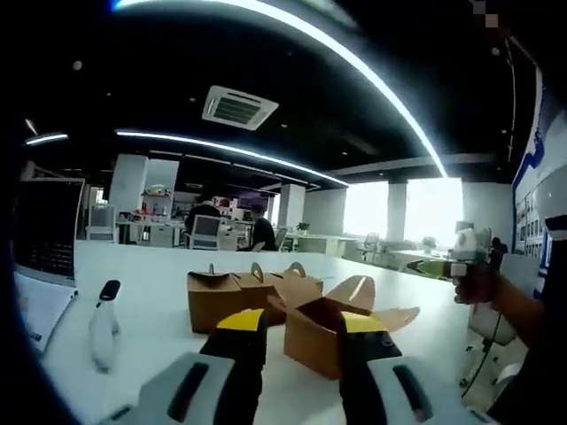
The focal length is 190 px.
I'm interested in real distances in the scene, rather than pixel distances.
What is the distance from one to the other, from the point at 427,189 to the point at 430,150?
1589 mm

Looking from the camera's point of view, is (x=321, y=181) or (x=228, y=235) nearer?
(x=228, y=235)

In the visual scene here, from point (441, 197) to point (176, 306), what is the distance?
4813 mm

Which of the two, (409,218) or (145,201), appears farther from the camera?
(409,218)

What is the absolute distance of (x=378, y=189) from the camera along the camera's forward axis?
4.685 meters

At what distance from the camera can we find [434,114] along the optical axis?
5.476 feet

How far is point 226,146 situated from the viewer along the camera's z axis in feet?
10.976

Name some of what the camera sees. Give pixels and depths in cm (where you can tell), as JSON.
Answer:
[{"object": "closed brown handled boxes", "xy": [239, 292], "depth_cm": 30.2}, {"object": "open brown paper box", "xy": [326, 332], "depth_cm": 20.1}, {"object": "white table", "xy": [142, 310]}]

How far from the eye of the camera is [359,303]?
0.289 metres

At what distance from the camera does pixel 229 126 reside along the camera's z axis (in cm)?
272.3

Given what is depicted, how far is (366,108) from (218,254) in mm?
2517

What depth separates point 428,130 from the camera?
2.061 meters

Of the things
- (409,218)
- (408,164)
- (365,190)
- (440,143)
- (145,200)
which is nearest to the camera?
(440,143)

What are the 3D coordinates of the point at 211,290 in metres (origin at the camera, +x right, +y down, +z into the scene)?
(-0.142, 0.104, 0.273)

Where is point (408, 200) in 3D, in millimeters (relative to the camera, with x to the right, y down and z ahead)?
(2769, -679, 4031)

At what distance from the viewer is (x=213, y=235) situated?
2604 mm

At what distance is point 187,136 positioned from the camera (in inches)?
112.97

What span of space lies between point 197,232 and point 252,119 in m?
1.821
